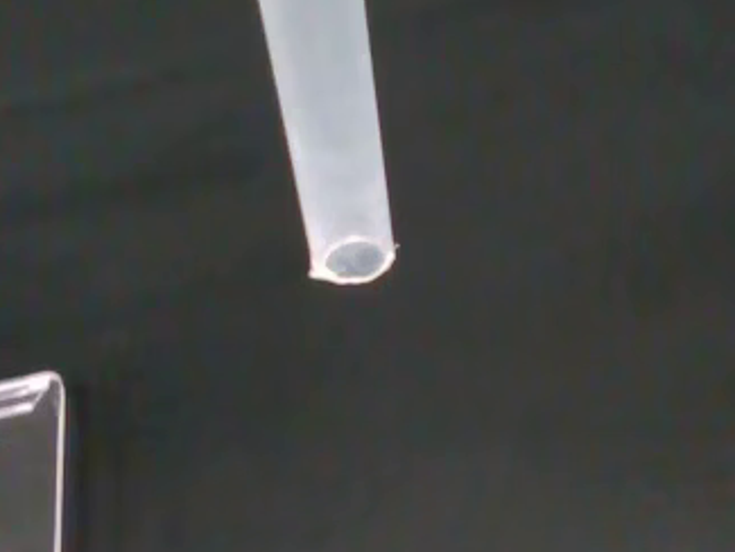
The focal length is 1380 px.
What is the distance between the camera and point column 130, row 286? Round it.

Approximately 0.47 m.

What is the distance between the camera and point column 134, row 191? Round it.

Approximately 0.52 m.

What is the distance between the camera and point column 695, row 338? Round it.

Approximately 0.41 m.

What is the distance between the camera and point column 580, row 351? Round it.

Approximately 0.41 m.

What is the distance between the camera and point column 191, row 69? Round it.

Approximately 0.59 m.

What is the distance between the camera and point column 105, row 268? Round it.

Approximately 0.48 m.

